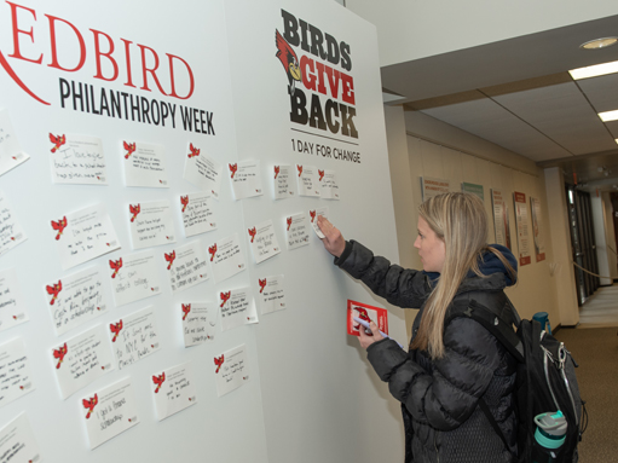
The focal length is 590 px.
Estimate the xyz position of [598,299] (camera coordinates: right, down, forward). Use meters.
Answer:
(6.28, 1.47, 13.00)

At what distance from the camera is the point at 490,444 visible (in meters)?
1.75

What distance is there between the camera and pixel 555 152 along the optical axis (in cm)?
857

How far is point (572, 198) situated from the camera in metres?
12.8

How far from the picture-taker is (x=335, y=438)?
6.67 feet

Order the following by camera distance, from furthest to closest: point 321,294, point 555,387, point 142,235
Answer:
1. point 321,294
2. point 555,387
3. point 142,235

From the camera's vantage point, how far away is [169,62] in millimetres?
1452

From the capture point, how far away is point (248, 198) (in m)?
1.71

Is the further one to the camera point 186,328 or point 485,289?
point 485,289

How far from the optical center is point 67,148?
1.15 metres

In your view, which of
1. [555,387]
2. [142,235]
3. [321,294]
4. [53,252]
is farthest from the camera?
[321,294]

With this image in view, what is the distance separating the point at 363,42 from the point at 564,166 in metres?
8.80

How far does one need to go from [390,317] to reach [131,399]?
1.46 meters

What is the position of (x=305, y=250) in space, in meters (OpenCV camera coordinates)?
(-0.01, 0.06, 1.97)

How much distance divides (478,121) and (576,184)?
7934mm

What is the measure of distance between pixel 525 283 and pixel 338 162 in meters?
6.13

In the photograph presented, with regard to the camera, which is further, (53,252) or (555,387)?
(555,387)

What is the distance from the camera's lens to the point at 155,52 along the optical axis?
141 cm

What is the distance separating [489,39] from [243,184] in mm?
2072

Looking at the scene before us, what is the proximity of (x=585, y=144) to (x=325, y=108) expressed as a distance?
6.80 m

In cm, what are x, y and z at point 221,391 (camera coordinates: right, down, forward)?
(-23, 42, 153)

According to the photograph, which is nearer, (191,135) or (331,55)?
(191,135)

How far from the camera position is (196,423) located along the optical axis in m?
1.44
